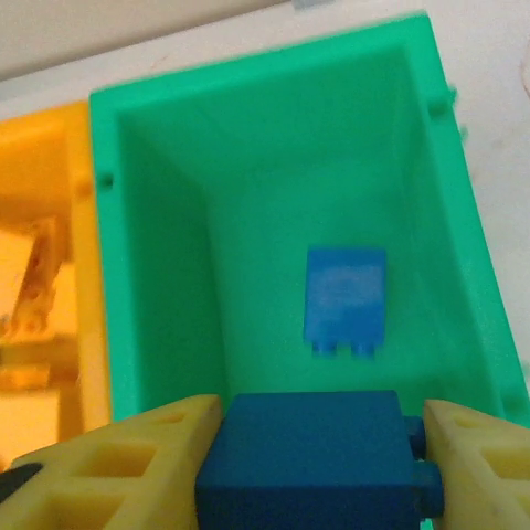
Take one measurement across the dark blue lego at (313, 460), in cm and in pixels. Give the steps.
Real span ≈ 3.7 cm
Endpoints: (205, 460), (416, 460)
Apparent span = 416 − 205 = 211 px
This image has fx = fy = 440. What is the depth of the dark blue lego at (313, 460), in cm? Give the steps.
Depth = focal length × real span ÷ apparent span = 440 × 3.7 ÷ 211 = 7.7 cm
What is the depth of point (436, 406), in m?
0.09
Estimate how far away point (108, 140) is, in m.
0.15
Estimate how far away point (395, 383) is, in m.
0.19
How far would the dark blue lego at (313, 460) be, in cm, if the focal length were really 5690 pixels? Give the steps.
Depth = focal length × real span ÷ apparent span = 5690 × 3.7 ÷ 211 = 99.8 cm
